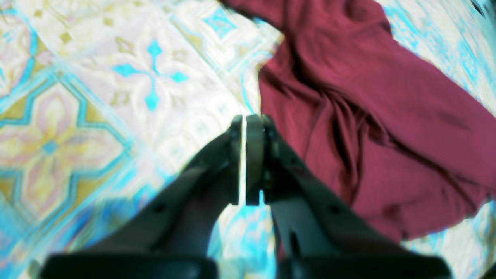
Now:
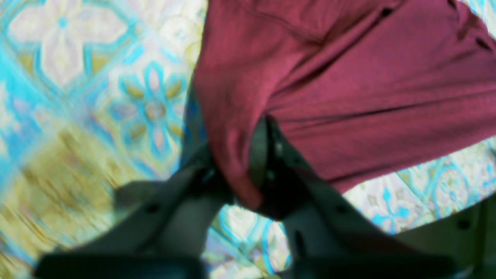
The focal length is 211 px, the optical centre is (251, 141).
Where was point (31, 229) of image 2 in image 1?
out of view
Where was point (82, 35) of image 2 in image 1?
[57, 157]
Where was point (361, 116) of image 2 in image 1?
hidden
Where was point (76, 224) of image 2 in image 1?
out of view
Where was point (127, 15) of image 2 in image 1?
[111, 132]
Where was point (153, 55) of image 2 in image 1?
[135, 173]
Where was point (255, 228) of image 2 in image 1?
out of view
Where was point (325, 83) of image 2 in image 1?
hidden
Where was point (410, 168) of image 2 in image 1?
hidden
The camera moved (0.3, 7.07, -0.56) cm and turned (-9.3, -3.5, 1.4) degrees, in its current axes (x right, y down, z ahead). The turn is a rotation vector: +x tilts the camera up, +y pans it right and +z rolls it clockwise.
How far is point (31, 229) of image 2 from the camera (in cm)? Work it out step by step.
Same point in image 1: out of view, so can't triangulate
Estimated depth ≈ 14.4 cm
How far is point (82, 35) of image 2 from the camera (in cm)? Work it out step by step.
Same point in image 1: (57, 157)
Lens distortion: small
Corrected for the turn = (57, 157) rotated by (9.3, 3.5, -1.4) degrees = (80, 127)
Shift in y = 127 − 35 = 92 px
Pixels from centre = 127 − 141 = -14 px
Depth = (focal length × move down − pixels from centre × move ahead) ÷ shift = (211 × 7.07 − (-14) × (-0.56)) ÷ 92 = (1491.77 − 7.84) ÷ 92 = 1483.93 ÷ 92 = 16.1 cm
